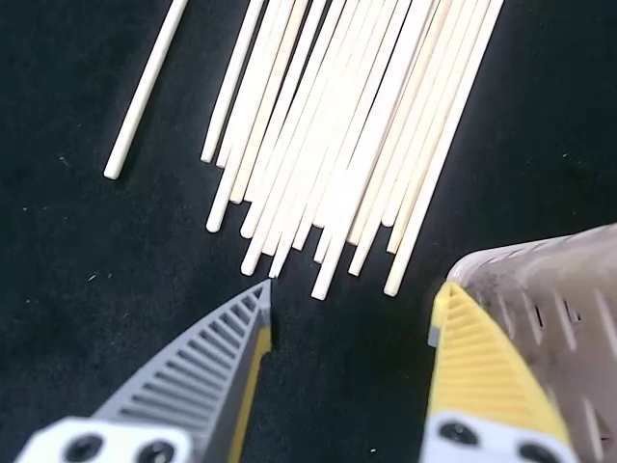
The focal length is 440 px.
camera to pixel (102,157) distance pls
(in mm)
192 mm

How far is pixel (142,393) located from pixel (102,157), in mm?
134 mm

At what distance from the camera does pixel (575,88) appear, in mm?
201 mm

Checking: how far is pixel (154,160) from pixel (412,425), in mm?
154 mm

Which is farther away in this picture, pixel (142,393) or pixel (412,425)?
pixel (412,425)

